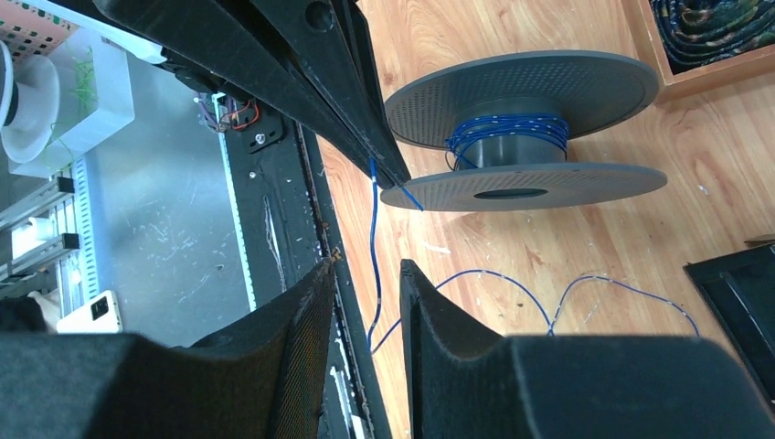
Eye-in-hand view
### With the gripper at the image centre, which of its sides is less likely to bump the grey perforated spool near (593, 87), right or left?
left

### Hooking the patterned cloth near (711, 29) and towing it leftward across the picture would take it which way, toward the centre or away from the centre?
toward the centre

